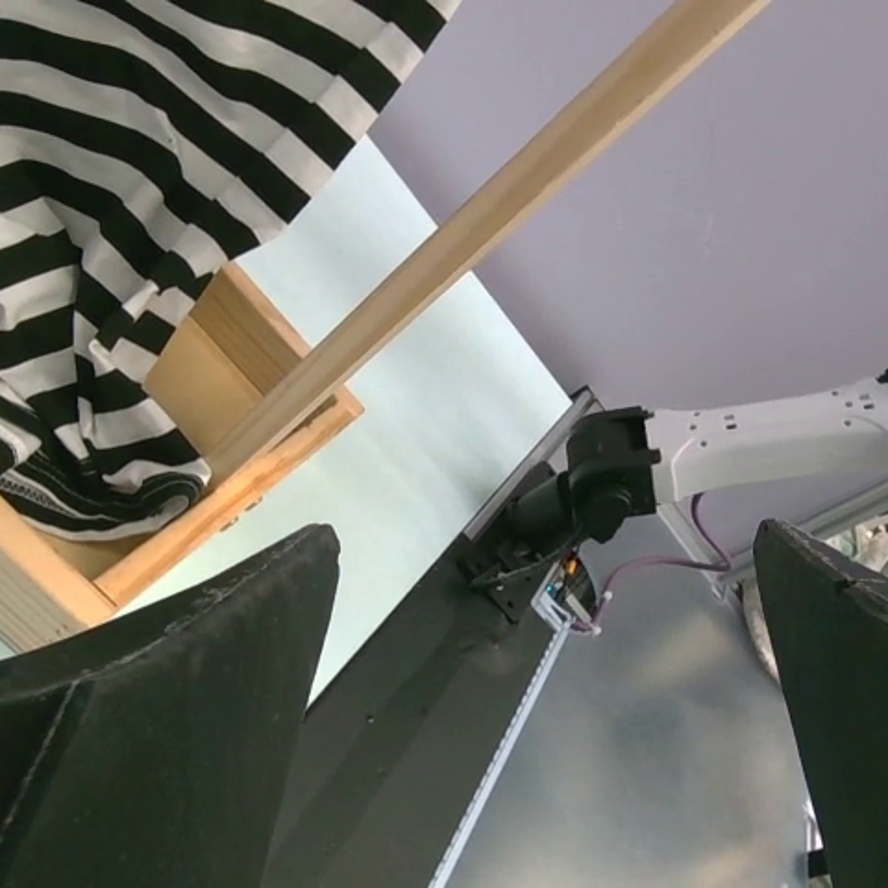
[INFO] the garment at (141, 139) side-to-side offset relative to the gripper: 20.5 centimeters to the left
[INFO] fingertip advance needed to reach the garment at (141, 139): 27.1 centimeters
